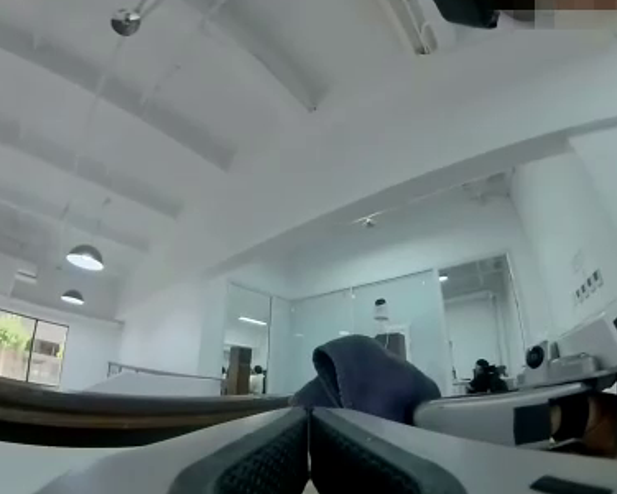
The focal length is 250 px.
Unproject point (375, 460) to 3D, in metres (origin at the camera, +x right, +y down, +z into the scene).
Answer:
(0.022, 0.065, 0.058)

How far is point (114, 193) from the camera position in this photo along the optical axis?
3800 mm

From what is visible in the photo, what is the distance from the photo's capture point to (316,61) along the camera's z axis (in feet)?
8.64

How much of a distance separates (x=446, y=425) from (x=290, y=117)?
3666 millimetres

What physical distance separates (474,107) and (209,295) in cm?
386.8

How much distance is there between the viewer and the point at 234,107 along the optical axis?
313.6cm

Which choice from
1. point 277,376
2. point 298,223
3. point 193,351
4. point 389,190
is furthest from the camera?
point 277,376

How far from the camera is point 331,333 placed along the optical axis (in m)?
4.31

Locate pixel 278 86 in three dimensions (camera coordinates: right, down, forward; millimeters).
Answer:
(-354, -1974, 2854)

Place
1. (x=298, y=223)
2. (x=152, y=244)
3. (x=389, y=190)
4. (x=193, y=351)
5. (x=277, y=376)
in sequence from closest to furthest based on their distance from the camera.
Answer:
(x=389, y=190) → (x=298, y=223) → (x=193, y=351) → (x=277, y=376) → (x=152, y=244)

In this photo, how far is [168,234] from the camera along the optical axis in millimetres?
4738

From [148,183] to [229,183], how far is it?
1.59 m

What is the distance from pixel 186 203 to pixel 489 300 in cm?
557.9

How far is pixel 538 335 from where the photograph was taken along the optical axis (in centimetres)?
244.4

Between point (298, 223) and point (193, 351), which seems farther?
point (193, 351)

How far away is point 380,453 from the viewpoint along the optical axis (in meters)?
0.06

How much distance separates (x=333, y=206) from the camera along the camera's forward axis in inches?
88.63

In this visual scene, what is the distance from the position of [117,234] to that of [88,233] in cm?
62.8

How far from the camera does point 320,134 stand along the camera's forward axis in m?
2.84

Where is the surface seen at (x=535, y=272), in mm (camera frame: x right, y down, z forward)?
(3189, 230, 2770)

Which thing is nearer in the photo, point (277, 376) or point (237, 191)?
point (237, 191)

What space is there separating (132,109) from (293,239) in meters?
2.86

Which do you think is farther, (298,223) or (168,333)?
(168,333)
